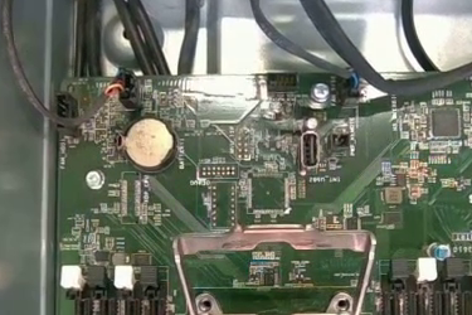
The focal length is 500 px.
Determine whether the coin battery at column 151, row 143 is narrower than 1 centimetre. no
distance camera the coin battery at column 151, row 143
Give it in centimeters. Round it. Spell it out. twenty centimetres
Checking: how far is the cpu cover at column 275, row 247 from my camera right now, in centimeters? Round it. Spell it out. twenty-one centimetres
